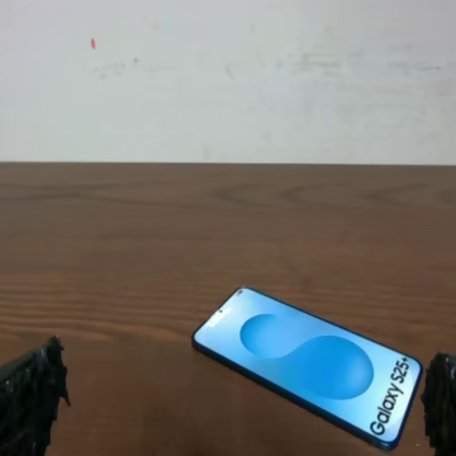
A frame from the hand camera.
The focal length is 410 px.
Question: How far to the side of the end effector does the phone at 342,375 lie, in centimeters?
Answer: Right by 6.7 cm.

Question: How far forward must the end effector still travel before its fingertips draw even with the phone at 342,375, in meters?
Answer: 0.139 m.

